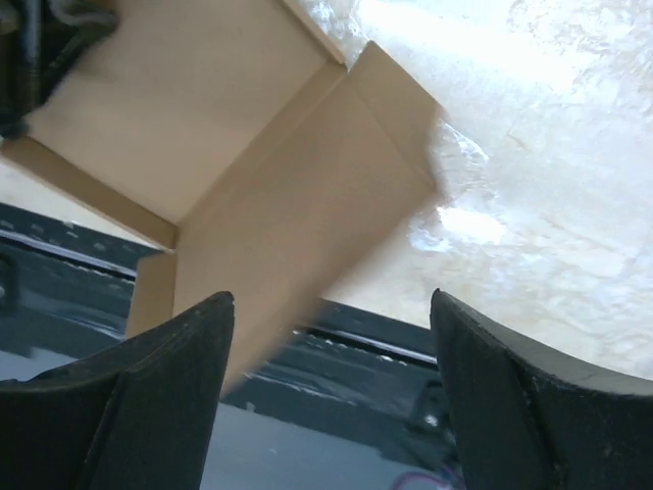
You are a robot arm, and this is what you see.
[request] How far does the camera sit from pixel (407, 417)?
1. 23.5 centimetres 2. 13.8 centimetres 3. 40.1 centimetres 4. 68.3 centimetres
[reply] 3.
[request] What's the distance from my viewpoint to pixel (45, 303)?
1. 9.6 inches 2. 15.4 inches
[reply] 2.
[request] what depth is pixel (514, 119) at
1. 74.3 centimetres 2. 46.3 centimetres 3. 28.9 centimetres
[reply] 3.
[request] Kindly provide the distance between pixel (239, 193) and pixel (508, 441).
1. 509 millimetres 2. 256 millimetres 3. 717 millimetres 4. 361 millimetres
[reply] 2.
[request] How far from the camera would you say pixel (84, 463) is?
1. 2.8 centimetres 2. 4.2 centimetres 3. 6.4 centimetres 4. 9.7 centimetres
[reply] 3.
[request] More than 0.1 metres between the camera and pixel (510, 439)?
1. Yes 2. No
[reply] 2.
